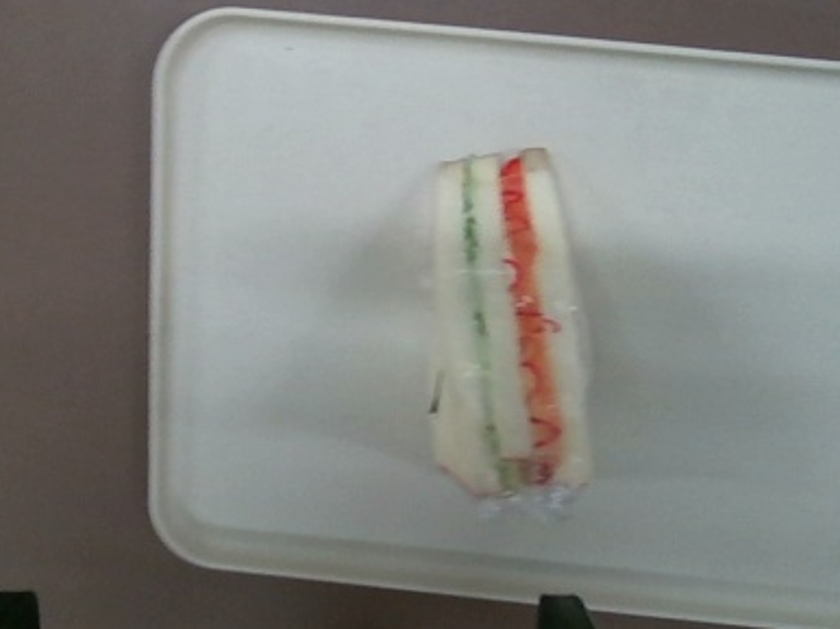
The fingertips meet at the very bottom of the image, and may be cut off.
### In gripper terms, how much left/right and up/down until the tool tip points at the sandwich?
right 6.8 centimeters, up 2.8 centimeters

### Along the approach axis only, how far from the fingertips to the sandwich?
approx. 15.3 centimeters

